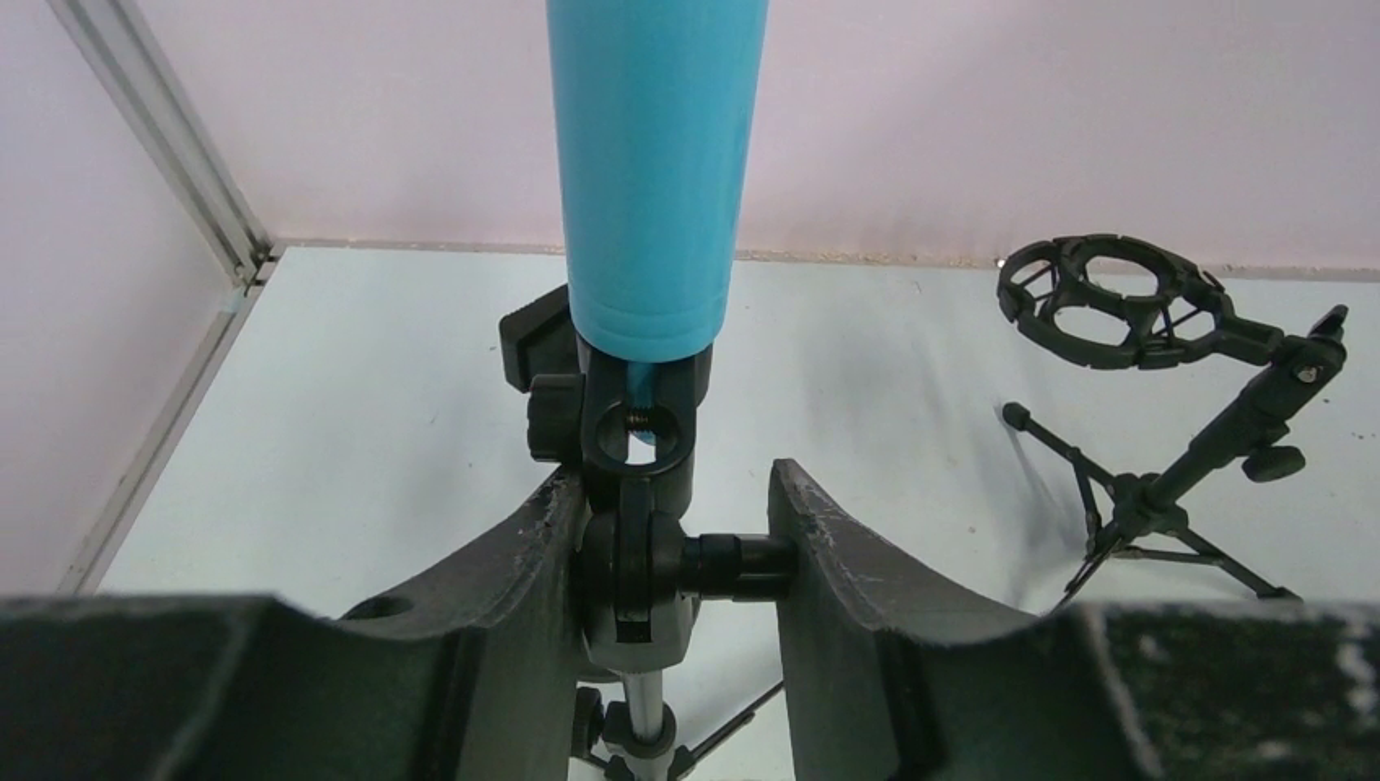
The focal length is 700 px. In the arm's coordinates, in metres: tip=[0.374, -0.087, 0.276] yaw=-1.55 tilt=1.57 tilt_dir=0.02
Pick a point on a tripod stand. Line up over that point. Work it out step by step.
Tripod stand: pixel (1301, 358)
Where the gripper would land: (687, 480)
Offset right in the image ~ 0.252 m
Offset up in the image ~ 0.112 m
Image right, in the arm's axes = (cos(yaw), sin(yaw)) = (cos(-1.55), sin(-1.55)) = (0.021, -1.000)
Image up, in the arm's axes = (-sin(yaw), cos(yaw)) = (1.000, 0.021)
Move = offset right * image right + offset up * image up = 0.252 * (0.021, -1.000) + 0.112 * (1.000, 0.021) = (0.117, -0.250) m
New position = tip + move = (0.374, -0.087) + (0.117, -0.250) = (0.491, -0.337) m
Length of the move = sqrt(0.117**2 + (-0.250)**2) = 0.276 m
Already lined up (within 0.02 m)? 0.276 >= 0.02, so no
